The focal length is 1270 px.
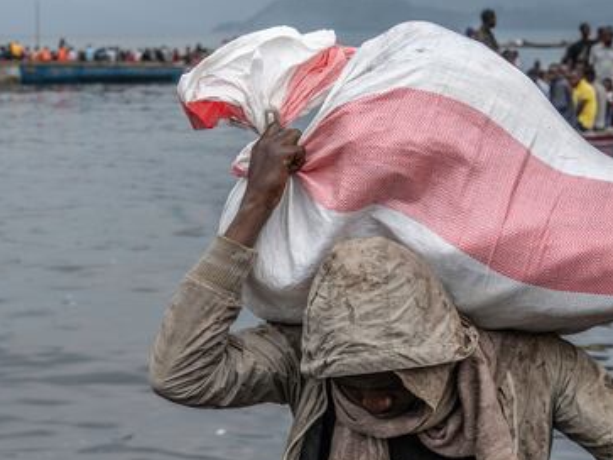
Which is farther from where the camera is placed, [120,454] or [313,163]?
[120,454]

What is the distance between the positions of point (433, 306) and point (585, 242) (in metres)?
0.31

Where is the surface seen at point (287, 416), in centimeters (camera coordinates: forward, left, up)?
(817, 12, -120)

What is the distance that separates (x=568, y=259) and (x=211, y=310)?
0.64 m

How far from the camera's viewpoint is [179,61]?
2108 inches

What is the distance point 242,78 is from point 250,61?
0.04 meters

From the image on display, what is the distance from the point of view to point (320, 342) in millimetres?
2113

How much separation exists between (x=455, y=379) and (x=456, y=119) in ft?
1.51

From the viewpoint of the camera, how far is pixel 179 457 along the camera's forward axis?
744cm

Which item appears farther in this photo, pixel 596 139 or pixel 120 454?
pixel 596 139

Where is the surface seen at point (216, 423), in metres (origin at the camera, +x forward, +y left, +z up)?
(8.03, 0.56, -1.22)

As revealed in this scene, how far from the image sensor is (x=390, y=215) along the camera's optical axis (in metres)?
2.22

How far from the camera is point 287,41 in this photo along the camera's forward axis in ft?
7.88

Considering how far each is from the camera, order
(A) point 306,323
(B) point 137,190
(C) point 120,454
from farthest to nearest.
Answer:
1. (B) point 137,190
2. (C) point 120,454
3. (A) point 306,323

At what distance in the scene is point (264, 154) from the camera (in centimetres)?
228

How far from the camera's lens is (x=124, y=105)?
4199 centimetres

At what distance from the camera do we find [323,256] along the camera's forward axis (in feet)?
7.35

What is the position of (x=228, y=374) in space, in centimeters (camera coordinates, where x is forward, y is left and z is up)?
(234, 14, -27)

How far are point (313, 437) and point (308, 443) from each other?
2 centimetres

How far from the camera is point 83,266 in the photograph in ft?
44.8

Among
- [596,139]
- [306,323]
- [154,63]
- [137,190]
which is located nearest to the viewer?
[306,323]

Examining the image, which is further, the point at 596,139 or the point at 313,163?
the point at 596,139

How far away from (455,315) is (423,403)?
0.55 ft
